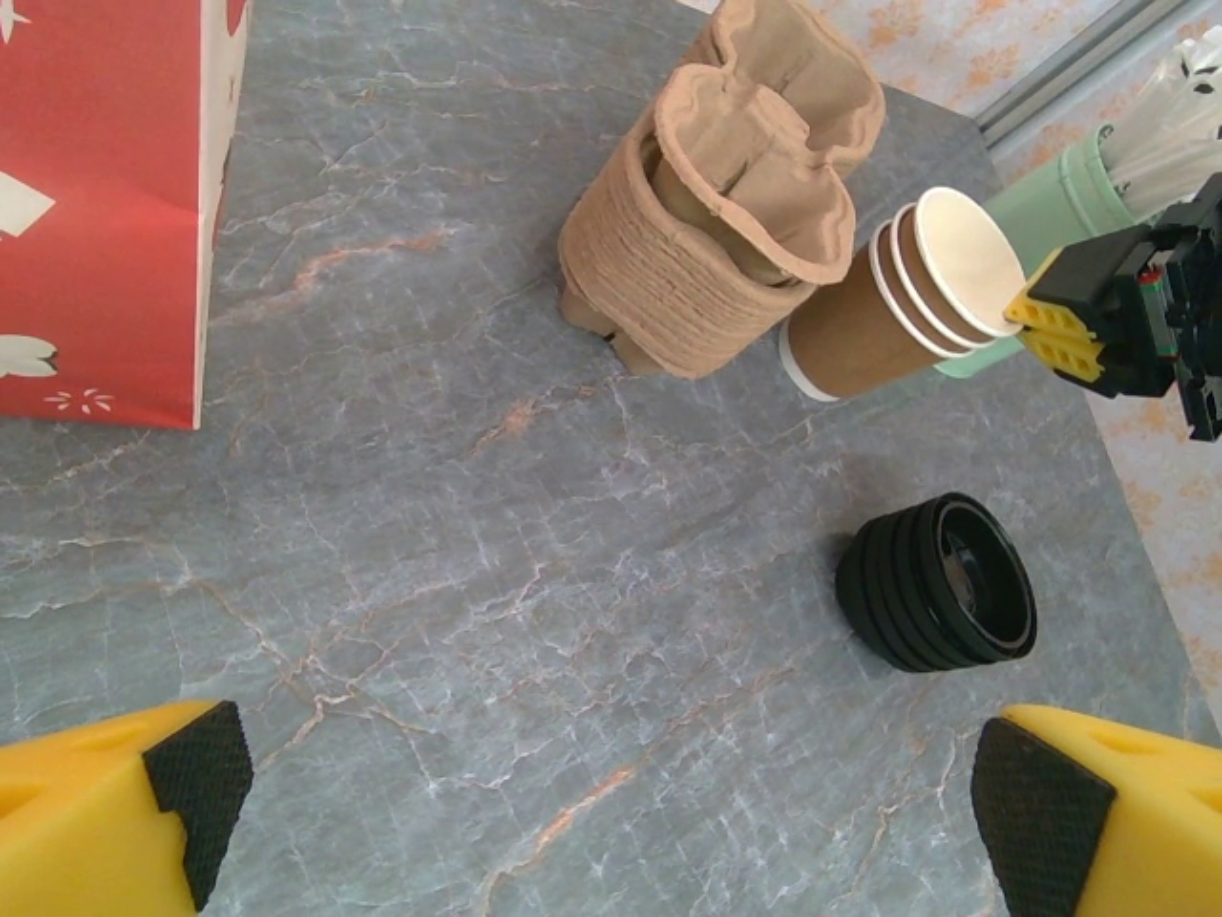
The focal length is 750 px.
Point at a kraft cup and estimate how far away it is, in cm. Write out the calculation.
Pixel: (965, 249)
Endpoints: (930, 189), (1011, 333)
Apparent span = √((1011 - 930)² + (333 - 189)²) = 165 px
Real span ≈ 8.5 cm
Depth = focal length · real span / apparent span = 750 · 8.5 / 165 = 38.6 cm
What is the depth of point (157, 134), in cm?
15.4
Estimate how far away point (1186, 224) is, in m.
0.308
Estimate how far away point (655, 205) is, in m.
0.302
